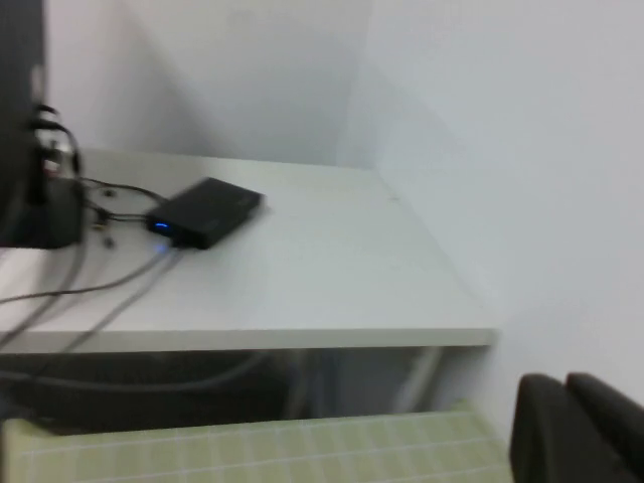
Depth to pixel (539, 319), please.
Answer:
approx. 83.9 cm
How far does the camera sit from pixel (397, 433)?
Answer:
approx. 79.1 cm
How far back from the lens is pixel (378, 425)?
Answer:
approx. 79.8 cm
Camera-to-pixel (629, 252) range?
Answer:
approx. 69.4 cm
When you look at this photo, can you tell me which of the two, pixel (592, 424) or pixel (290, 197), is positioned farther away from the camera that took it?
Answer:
pixel (290, 197)
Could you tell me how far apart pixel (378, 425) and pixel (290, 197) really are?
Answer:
approx. 54.8 cm
